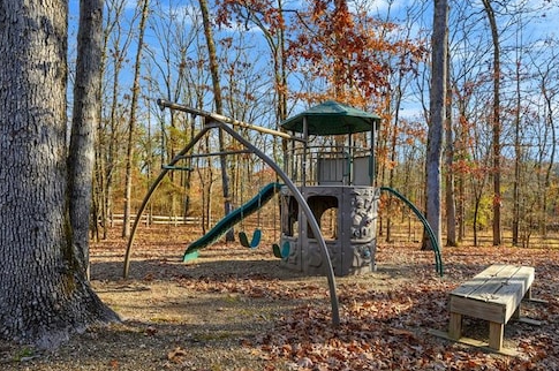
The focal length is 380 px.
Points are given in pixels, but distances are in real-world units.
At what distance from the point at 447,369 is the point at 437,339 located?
0.74 meters

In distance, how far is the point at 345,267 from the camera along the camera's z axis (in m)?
7.90

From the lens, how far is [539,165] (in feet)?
79.4

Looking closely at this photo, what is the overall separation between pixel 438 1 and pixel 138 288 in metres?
10.7

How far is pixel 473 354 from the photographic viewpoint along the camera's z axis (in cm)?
384

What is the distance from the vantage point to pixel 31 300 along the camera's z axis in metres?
3.18

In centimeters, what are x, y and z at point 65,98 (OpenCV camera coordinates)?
(-202, -82, 353)

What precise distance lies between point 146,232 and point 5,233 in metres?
16.8

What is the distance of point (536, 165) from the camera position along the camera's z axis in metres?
24.2

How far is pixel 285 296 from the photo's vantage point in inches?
238

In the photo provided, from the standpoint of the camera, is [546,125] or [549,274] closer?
[549,274]

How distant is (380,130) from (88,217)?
597 inches

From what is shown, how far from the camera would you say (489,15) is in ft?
54.2

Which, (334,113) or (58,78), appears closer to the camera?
(58,78)

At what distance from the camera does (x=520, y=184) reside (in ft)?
71.4

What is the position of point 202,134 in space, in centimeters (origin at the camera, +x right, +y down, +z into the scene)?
(-127, -83, 618)

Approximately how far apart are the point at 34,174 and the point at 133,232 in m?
4.05

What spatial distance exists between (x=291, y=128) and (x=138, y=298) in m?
6.07

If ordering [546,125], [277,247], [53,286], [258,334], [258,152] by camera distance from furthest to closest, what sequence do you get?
[546,125], [277,247], [258,152], [258,334], [53,286]

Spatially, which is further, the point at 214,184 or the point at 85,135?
the point at 214,184

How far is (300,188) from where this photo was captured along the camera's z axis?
8374mm

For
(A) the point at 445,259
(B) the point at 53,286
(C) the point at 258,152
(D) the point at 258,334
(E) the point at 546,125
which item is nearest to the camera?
(B) the point at 53,286

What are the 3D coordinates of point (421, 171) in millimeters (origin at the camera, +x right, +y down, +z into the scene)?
(9548, -945, 25787)
